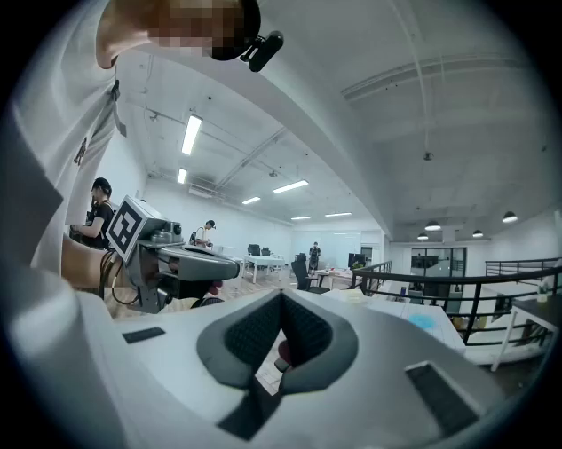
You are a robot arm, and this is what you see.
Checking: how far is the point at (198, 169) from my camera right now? 3.68 m
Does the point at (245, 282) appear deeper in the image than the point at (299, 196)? Nope
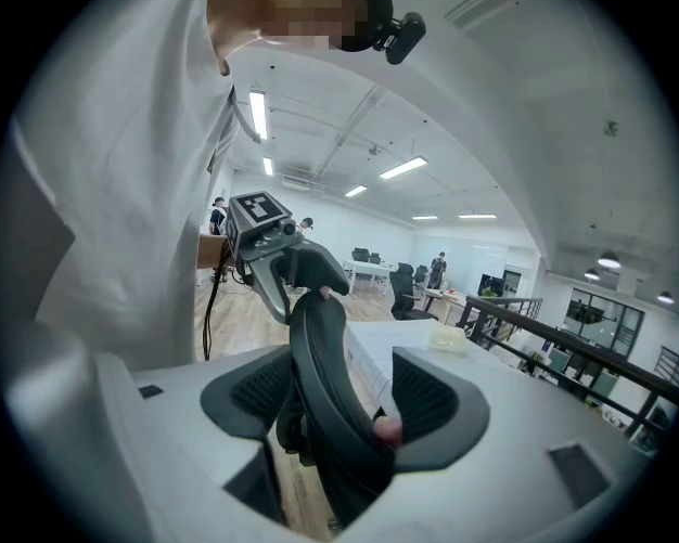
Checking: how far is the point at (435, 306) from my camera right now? 3.66 m
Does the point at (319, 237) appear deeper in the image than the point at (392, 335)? Yep
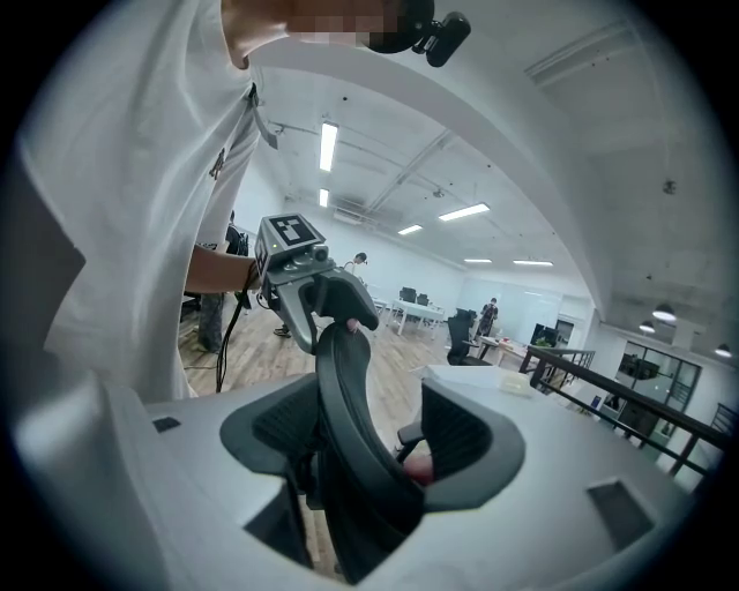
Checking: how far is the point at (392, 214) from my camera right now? 5.09 m
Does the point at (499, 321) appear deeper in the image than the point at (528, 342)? Yep
